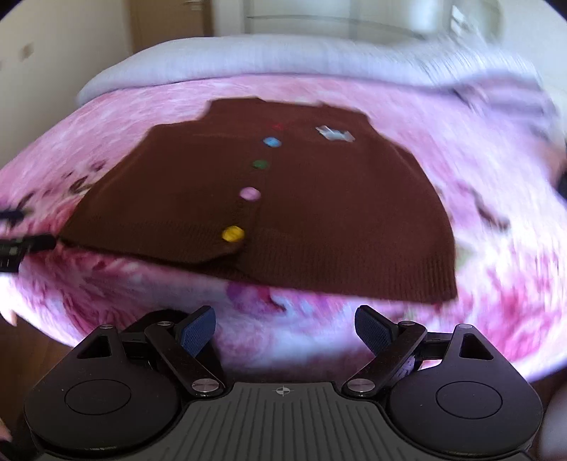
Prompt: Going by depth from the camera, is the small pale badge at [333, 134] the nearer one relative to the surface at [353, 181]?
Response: No

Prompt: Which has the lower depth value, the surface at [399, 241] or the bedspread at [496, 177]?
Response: The surface at [399, 241] is nearer the lens.

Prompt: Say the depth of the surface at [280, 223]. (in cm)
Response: That's 24.7 cm.

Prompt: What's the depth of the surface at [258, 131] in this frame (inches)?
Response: Estimated at 15.0 in.

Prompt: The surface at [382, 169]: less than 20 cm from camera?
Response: No

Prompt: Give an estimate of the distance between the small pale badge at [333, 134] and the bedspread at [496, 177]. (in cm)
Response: Best guess: 30.7 cm.

